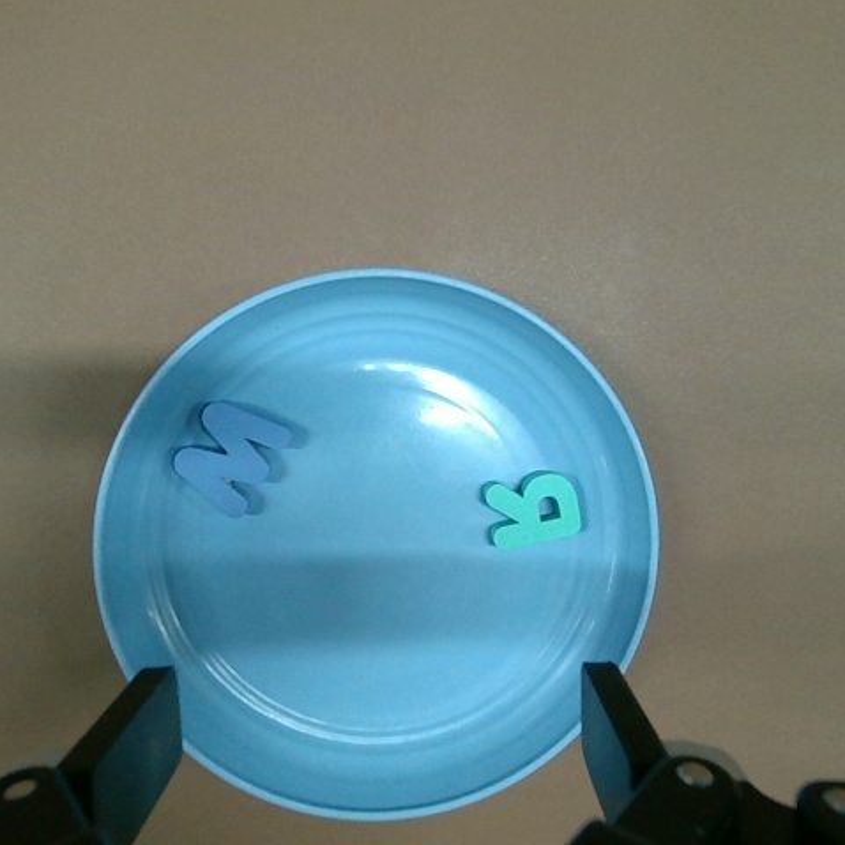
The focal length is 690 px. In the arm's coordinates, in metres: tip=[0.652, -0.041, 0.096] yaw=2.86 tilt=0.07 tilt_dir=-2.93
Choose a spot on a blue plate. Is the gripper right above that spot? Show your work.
Blue plate: pixel (377, 517)
Going straight down, the gripper lands at: (379, 560)
Gap right in the image ≈ 0.000 m
Gap up in the image ≈ 0.017 m
Image right, in the arm's axes = (cos(yaw), sin(yaw)) = (cos(2.86), sin(2.86)) = (-0.961, 0.278)
Image up, in the arm's axes = (-sin(yaw), cos(yaw)) = (-0.278, -0.961)
Move = gap right × image right + gap up × image up = 0.000 × (-0.961, 0.278) + 0.017 × (-0.278, -0.961) = (-0.005, -0.016) m
Goal = tip + move = (0.652, -0.041) + (-0.005, -0.016) = (0.647, -0.057) m
Length of the move = √((-0.005)² + (-0.016)²) = 0.017 m
Lined up (within 0.02 m)? 0.017 < 0.02, so yes
